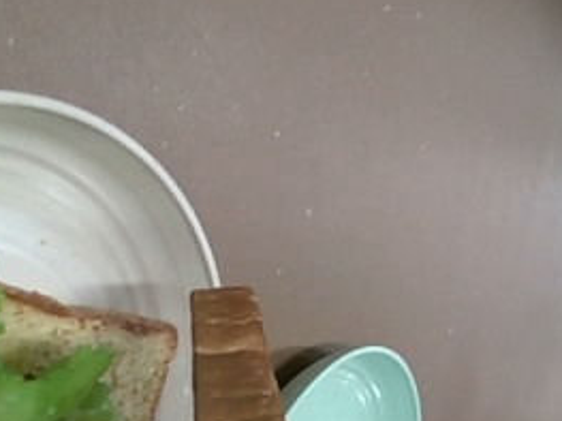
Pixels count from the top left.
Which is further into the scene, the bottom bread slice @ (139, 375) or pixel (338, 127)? pixel (338, 127)
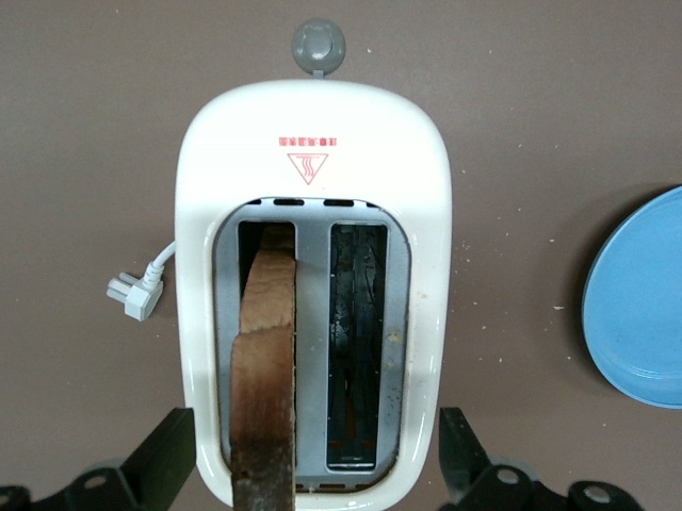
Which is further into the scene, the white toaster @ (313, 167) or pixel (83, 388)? pixel (83, 388)
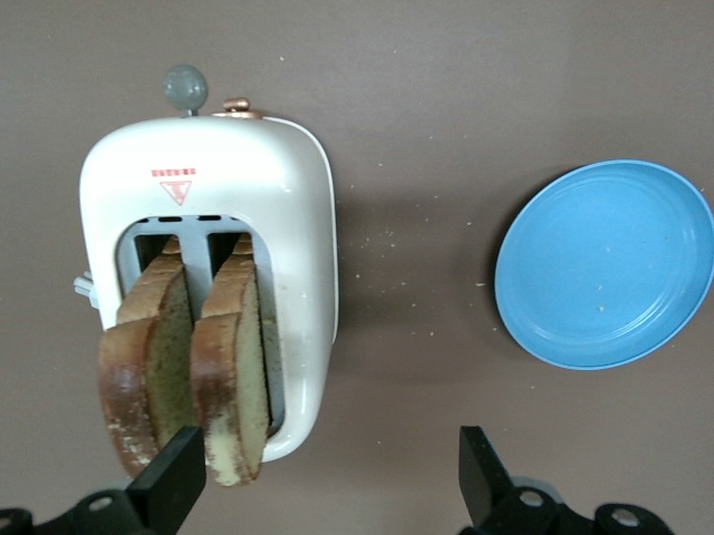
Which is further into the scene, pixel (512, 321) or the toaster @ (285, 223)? pixel (512, 321)
